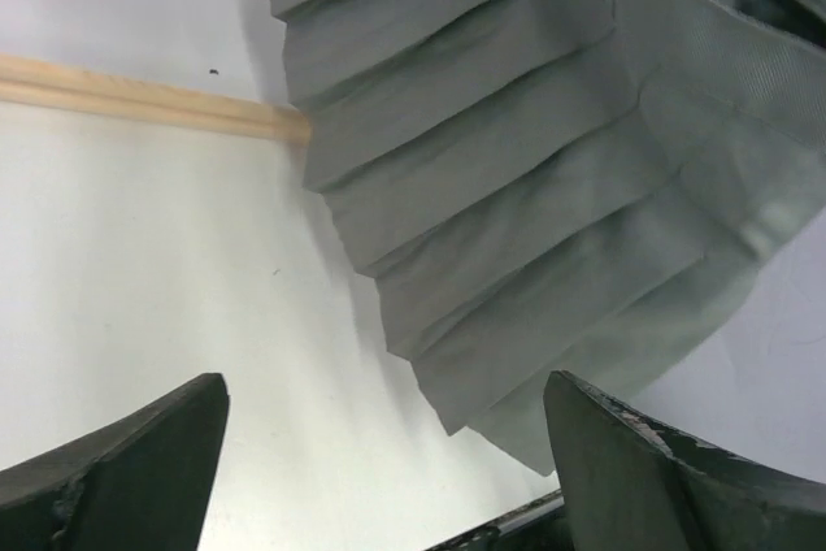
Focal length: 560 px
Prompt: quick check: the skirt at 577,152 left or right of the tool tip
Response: Confirmed: right.

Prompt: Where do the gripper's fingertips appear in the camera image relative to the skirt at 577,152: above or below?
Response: The gripper's fingertips appear below the skirt at 577,152 in the camera image.

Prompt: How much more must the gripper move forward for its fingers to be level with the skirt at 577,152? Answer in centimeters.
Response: About 21.3 cm.

